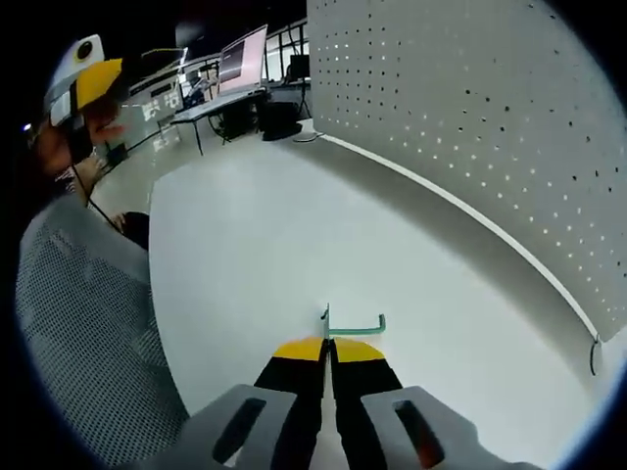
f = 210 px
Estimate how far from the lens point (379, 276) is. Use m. Around 0.175 m.
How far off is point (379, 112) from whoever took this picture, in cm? Depth: 26.7 cm.
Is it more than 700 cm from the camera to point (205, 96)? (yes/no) no
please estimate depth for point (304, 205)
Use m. The camera is 0.249 m from point (304, 205).
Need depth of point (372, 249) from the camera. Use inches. Roughly 7.7 in from the viewpoint.
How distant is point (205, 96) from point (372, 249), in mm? Roughly 4876 mm.
